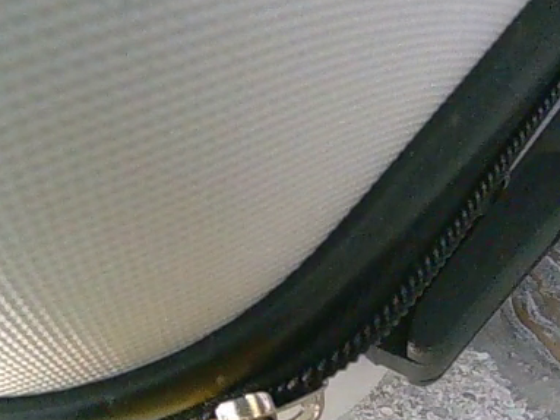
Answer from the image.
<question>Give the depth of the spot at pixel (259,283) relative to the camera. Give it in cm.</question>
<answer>6.7 cm or so.</answer>
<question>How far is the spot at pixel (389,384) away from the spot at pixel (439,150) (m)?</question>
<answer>That's roughly 0.119 m.</answer>
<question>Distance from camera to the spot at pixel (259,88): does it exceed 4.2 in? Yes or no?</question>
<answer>no</answer>
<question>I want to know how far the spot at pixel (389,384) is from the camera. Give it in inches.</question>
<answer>6.7 in or so.</answer>
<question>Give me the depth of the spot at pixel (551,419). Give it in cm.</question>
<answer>That's 15.5 cm.</answer>
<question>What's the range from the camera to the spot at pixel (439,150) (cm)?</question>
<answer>Roughly 6.8 cm from the viewpoint.</answer>
